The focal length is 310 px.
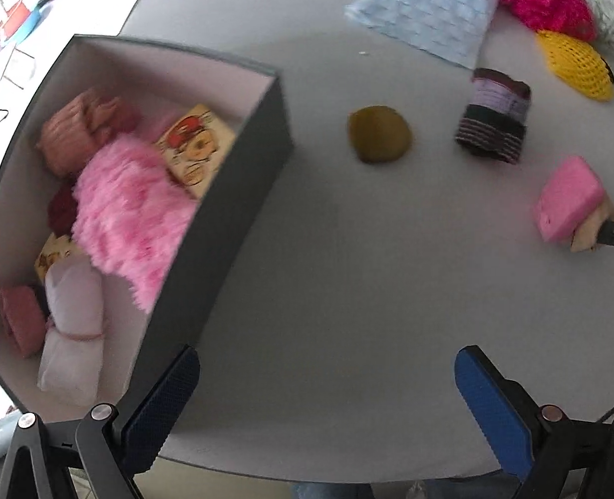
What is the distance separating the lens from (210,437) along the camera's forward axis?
221mm

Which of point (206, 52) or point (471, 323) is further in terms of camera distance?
point (471, 323)

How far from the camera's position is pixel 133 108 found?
23.4 cm

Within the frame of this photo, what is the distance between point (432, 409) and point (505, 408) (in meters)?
0.182

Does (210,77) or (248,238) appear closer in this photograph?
(210,77)

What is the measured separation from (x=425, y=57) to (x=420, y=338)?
251 millimetres

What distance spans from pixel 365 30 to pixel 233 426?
37.6cm

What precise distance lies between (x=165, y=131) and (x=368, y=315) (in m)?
0.222

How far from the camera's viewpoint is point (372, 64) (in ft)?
0.773

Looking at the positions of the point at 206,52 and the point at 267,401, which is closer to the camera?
the point at 206,52

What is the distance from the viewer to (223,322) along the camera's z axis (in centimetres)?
22.6

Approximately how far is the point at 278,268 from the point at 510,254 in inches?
7.52

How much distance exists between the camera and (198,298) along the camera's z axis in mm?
187

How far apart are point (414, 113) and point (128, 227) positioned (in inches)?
9.10

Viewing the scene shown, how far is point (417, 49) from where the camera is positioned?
235mm

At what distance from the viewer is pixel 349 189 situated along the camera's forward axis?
0.228m

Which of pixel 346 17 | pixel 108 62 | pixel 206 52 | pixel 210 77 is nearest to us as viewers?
pixel 206 52

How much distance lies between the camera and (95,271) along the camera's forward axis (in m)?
0.211

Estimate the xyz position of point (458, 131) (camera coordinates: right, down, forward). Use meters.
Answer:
(0.118, -0.094, 0.209)

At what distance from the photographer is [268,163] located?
19.5 cm

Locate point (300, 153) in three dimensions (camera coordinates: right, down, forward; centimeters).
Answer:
(-0.5, -7.5, 23.3)

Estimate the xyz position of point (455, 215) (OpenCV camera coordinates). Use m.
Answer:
(0.117, -0.027, 0.223)

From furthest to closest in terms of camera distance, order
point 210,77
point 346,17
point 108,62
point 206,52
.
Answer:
point 346,17 → point 108,62 → point 210,77 → point 206,52
